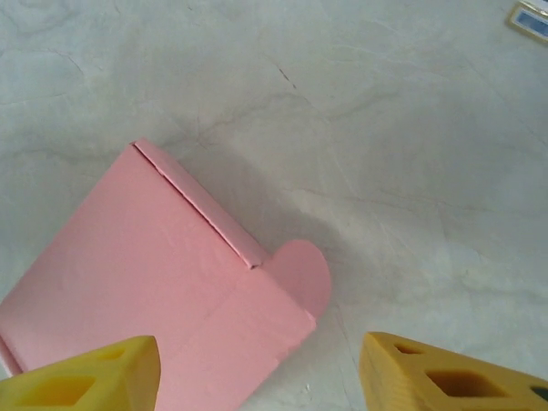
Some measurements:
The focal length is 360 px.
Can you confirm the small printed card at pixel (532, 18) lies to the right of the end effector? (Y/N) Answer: Y
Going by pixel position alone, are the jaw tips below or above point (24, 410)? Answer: In the shot, the jaw tips are above point (24, 410).
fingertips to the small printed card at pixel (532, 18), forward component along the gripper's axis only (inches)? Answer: Looks like 5.2 inches.
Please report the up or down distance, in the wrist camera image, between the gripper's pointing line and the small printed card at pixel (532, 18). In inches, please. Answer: About 3.3 inches up.
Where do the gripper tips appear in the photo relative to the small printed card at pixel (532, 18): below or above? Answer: The gripper tips appear below the small printed card at pixel (532, 18) in the photo.
